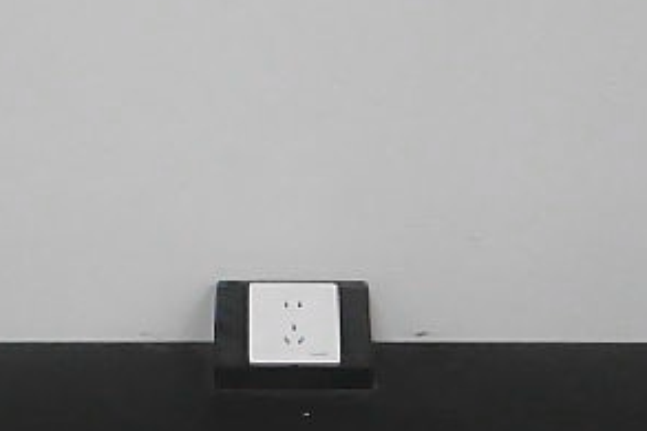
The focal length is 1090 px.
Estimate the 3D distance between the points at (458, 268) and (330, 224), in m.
0.13
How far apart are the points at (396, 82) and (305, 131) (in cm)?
9.2
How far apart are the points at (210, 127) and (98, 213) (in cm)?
13.7
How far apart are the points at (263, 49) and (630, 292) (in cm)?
43.3
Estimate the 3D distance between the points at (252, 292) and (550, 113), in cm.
32.0
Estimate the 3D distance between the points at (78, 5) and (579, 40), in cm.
44.1
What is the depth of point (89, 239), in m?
1.03
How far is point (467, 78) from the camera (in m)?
0.97
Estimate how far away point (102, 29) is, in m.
0.95
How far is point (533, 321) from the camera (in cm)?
106.9
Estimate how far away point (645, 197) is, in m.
1.02
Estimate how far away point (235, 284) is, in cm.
105.0
